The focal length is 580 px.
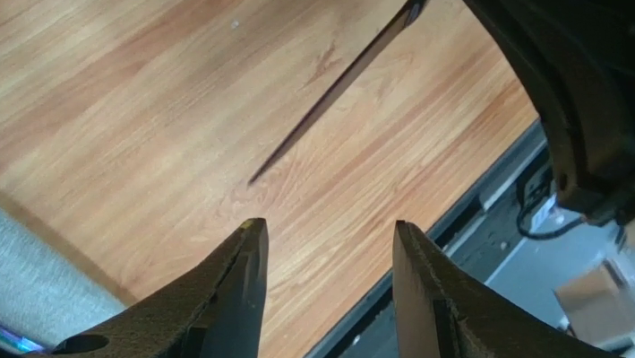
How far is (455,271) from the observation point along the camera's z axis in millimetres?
110

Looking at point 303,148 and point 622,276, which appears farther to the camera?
point 303,148

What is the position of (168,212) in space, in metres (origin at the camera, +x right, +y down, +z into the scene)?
(-0.066, 0.015, 0.262)

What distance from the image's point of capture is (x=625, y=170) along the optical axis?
7.93 inches

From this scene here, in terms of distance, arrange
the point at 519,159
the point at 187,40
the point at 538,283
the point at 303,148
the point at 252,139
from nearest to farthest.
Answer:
the point at 187,40, the point at 252,139, the point at 303,148, the point at 519,159, the point at 538,283

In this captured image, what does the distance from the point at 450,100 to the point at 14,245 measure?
27.7cm

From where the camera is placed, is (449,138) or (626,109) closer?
(626,109)

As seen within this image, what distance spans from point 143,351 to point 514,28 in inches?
8.65

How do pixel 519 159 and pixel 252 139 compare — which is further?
pixel 519 159

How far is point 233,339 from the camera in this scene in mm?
98

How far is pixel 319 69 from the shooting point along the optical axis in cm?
28.4

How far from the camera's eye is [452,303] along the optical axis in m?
0.092

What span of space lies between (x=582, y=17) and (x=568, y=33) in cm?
1.2

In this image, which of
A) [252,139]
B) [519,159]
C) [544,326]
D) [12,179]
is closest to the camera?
[544,326]

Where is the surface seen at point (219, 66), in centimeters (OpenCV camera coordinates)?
(-4.0, -4.7, 24.2)

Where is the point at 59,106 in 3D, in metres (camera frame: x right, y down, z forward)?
(-0.090, -0.025, 0.203)

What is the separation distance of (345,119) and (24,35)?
0.560 feet

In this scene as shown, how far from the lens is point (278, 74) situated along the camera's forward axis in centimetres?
26.8

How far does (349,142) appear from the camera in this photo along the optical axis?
32.8 cm

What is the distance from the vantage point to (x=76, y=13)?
0.630 feet

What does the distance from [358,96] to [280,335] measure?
0.163 metres

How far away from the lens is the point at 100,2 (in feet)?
0.642

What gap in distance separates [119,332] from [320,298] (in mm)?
314
